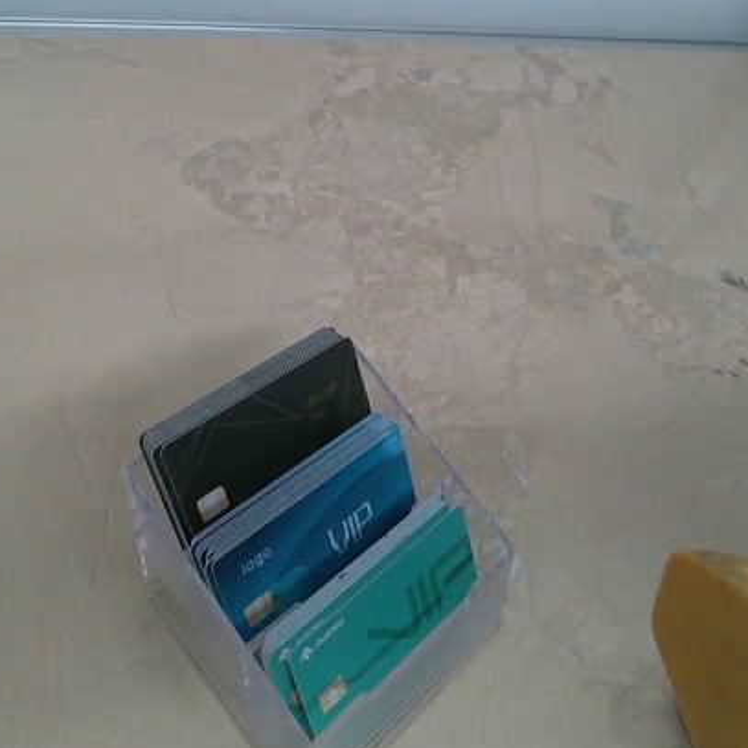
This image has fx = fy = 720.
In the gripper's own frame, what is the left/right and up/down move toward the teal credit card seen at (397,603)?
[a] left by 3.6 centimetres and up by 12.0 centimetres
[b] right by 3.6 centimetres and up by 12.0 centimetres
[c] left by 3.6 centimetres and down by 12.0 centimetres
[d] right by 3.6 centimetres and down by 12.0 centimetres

d

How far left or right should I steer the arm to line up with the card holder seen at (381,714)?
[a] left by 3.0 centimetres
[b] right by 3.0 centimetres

b

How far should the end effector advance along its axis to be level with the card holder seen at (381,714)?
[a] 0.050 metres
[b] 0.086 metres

b

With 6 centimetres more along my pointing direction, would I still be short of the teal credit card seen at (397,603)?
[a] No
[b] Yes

b

